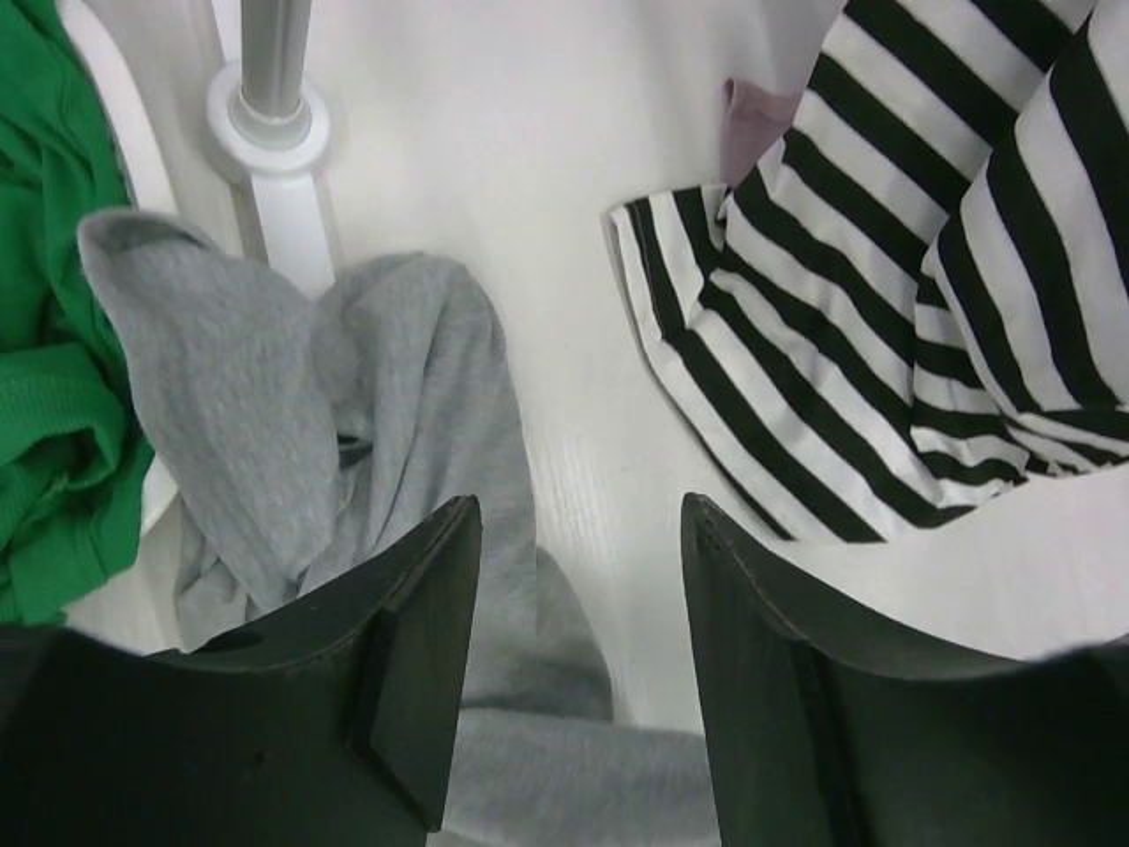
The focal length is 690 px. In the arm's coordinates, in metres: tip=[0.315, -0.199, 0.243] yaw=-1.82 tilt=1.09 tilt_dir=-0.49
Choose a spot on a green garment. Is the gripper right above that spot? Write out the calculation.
Green garment: at (76, 454)
Going straight down, the gripper lands at: (399, 527)
Offset right in the picture ≈ -0.125 m
Offset up in the picture ≈ 0.023 m
Picture right, in the arm's axes = (cos(yaw), sin(yaw)) = (cos(-1.82), sin(-1.82)) = (-0.247, -0.969)
Picture up, in the arm's axes = (-sin(yaw), cos(yaw)) = (0.969, -0.247)
Move = offset right * picture right + offset up * picture up = -0.125 * (-0.247, -0.969) + 0.023 * (0.969, -0.247) = (0.053, 0.115) m
New position = tip + move = (0.315, -0.199) + (0.053, 0.115) = (0.368, -0.084) m
Distance to move = sqrt(0.053^2 + 0.115^2) = 0.127 m
Lined up (within 0.02 m)? 0.127 >= 0.02, so no
